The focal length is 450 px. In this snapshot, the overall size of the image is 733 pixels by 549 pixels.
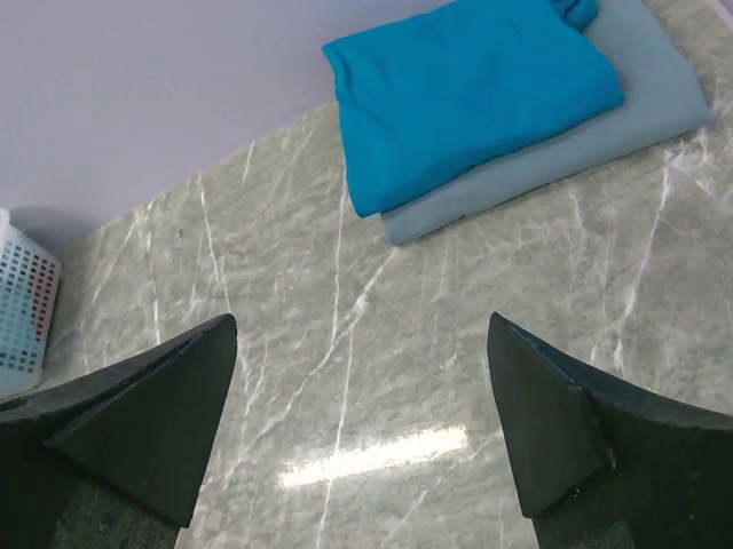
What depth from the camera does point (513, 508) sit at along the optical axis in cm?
31.1

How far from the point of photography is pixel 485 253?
1.271 ft

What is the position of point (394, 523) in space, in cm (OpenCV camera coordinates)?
(1.5, 19.2, 34.1)

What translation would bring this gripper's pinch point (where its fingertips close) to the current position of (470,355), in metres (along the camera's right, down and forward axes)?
(0.081, 0.048, 0.213)

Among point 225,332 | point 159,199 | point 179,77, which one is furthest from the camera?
point 159,199

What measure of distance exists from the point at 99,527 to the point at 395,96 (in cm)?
39.1

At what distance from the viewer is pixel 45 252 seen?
0.628m

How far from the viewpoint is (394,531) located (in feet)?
1.112

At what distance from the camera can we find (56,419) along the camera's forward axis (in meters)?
0.068

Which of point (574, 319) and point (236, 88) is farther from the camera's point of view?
point (236, 88)

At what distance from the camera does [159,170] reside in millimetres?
599

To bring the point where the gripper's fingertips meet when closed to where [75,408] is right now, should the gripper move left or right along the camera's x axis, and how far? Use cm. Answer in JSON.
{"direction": "left", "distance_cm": 4.4}

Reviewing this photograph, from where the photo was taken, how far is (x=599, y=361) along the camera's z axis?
0.320 meters

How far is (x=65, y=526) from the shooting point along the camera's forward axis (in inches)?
2.83

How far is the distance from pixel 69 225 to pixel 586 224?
69.5 cm

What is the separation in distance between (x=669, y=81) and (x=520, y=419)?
337 mm

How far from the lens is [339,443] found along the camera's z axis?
15.10 inches

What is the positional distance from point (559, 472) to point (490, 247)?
0.309 metres

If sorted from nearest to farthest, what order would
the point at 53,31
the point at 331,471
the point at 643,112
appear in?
the point at 643,112 < the point at 331,471 < the point at 53,31

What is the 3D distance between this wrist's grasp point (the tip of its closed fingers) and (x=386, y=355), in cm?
25.1

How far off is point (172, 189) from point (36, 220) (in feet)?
0.688

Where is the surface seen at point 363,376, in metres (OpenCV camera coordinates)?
(-0.010, 0.092, 0.396)

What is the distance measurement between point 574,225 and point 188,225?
0.457m

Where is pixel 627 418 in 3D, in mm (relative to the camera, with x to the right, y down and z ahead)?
(39, 22, 68)

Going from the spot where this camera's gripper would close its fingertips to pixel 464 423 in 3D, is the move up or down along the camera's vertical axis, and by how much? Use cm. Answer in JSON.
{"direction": "down", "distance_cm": 9.8}

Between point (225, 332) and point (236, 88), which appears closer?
point (225, 332)

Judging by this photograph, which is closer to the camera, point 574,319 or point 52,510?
point 52,510
